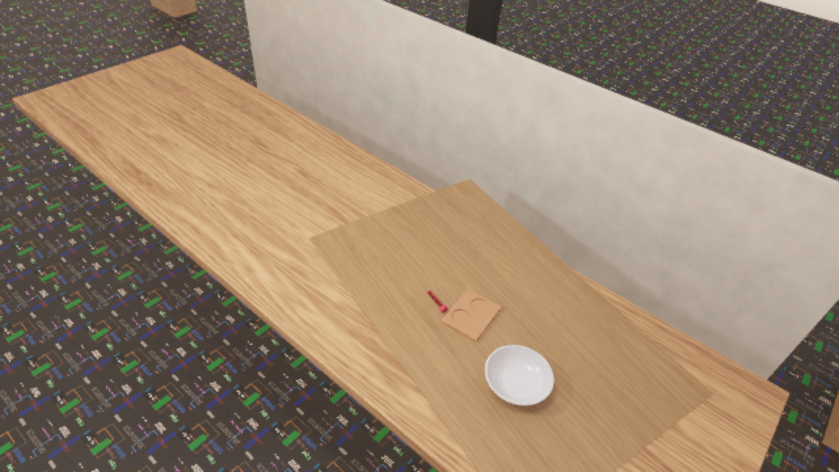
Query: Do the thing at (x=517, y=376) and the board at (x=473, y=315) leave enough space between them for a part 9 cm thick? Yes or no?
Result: no
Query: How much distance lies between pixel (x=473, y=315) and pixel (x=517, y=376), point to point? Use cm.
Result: 14
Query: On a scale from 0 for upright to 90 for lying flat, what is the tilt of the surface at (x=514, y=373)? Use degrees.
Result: 89
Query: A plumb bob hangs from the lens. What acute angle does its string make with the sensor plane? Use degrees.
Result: 43
